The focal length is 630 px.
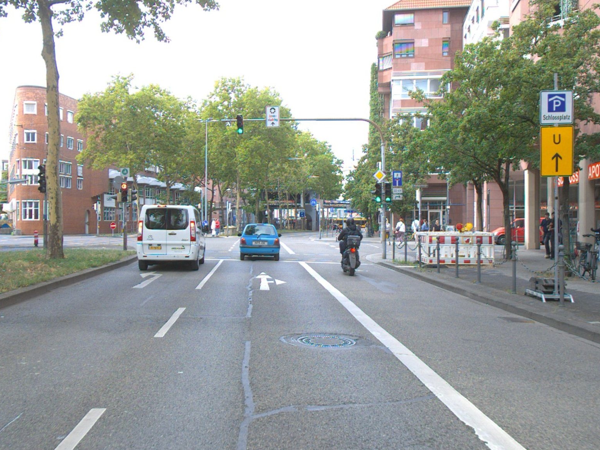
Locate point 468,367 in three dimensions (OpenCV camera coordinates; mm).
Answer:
(1847, 1490, 6928)

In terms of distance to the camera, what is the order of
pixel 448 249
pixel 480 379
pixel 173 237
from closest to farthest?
pixel 480 379
pixel 173 237
pixel 448 249

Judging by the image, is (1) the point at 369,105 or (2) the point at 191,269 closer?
(2) the point at 191,269

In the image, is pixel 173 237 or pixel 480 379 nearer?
pixel 480 379

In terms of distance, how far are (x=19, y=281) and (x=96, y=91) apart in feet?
197

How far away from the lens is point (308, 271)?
19.5 m

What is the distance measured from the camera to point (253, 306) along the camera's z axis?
11423mm

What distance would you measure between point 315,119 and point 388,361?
21.2 metres

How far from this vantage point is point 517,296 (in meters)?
12.5

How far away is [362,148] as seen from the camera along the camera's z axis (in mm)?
59952

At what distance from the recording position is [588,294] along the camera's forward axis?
12.6m

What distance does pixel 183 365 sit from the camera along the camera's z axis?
22.4 ft

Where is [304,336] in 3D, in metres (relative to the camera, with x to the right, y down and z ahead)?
(0.06, 1.45, 8.59)

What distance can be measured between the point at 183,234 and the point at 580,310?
11.5m

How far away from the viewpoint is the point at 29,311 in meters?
10.4

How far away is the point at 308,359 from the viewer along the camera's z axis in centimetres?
711

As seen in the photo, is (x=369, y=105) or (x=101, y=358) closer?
(x=101, y=358)

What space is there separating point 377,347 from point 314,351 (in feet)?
2.92

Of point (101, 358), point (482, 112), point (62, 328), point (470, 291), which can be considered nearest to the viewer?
point (101, 358)

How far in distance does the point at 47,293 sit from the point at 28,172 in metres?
69.9

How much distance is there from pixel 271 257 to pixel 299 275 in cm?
817

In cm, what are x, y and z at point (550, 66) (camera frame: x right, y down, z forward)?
(592, -357, 1500)

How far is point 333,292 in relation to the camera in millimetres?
13905
